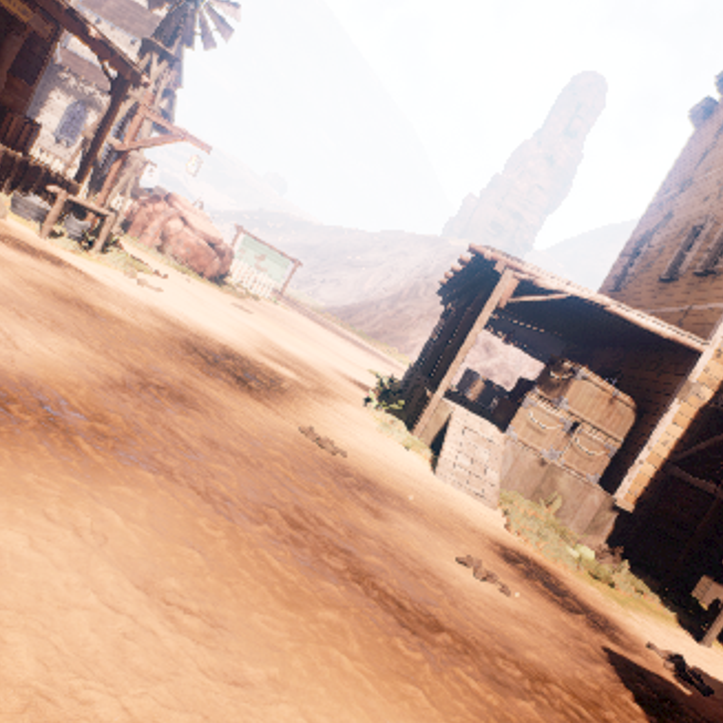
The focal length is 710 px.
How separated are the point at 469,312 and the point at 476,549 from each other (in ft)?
28.7

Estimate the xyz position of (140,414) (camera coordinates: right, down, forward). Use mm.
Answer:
(-1773, 467, 5831)

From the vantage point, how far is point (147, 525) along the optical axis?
390 cm

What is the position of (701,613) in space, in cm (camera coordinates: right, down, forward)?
(557, 414, 1083)

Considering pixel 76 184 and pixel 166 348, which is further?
pixel 76 184

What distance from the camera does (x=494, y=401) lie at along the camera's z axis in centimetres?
2335

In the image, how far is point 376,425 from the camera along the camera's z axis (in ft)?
41.7

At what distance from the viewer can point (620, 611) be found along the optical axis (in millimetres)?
8151

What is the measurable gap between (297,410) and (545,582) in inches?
164

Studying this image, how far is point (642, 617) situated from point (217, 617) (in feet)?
23.2

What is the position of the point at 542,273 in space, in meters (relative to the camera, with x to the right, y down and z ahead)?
(3.24, -1.49, 12.62)

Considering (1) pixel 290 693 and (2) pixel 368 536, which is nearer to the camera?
(1) pixel 290 693

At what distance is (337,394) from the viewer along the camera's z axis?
13.8 metres

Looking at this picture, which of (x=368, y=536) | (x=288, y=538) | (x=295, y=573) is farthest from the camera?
(x=368, y=536)

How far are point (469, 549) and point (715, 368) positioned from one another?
7609 mm

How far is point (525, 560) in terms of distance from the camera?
27.1ft

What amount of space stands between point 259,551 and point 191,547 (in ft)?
1.82

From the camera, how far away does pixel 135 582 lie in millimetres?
3254

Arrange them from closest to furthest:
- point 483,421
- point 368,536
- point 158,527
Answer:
1. point 158,527
2. point 368,536
3. point 483,421

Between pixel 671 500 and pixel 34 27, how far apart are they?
14.2 m

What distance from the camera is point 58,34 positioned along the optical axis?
16.8 meters

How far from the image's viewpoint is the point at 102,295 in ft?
35.0

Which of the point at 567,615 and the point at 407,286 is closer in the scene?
the point at 567,615
